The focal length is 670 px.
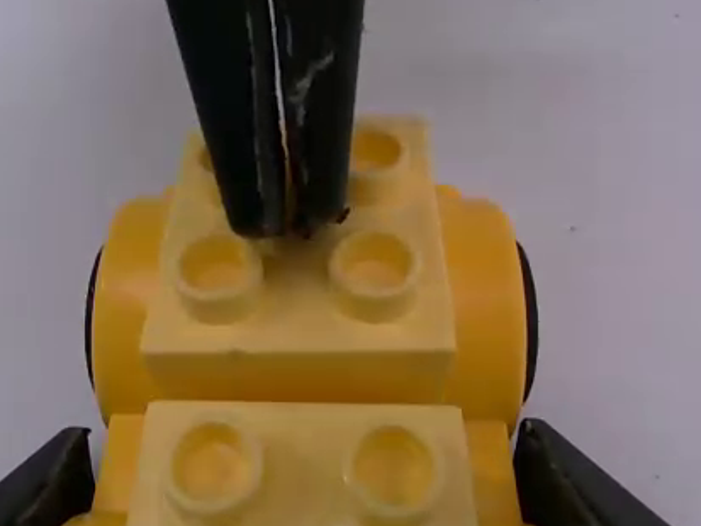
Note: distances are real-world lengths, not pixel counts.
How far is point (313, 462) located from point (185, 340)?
1.8cm

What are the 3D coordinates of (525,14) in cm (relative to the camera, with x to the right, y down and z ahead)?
(4.3, -6.2, 16.5)

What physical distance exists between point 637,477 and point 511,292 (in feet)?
0.135

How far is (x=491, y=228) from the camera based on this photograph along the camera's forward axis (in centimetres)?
8.8

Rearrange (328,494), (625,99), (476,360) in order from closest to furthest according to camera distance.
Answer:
(328,494) < (476,360) < (625,99)

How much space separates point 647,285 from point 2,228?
0.122 m

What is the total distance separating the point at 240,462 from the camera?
2.51 inches

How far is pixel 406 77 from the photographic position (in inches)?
5.96

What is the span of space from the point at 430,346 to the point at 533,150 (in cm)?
8.4

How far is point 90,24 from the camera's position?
161 millimetres

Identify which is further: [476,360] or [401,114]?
[401,114]

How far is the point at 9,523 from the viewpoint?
0.068 meters

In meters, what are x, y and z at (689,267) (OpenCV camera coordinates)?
(0.061, 0.001, 0.125)

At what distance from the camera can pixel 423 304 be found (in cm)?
7.0

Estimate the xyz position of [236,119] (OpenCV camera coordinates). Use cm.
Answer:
(-1.0, -1.3, 5.9)

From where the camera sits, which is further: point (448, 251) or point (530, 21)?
point (530, 21)

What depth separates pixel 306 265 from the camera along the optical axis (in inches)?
2.86

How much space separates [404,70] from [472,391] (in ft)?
0.304

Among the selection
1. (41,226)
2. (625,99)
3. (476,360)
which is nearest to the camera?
(476,360)

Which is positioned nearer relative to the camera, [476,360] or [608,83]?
[476,360]

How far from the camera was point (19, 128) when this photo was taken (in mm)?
141

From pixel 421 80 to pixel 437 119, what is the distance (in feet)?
0.041

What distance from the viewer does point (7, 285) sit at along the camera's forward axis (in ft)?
0.391
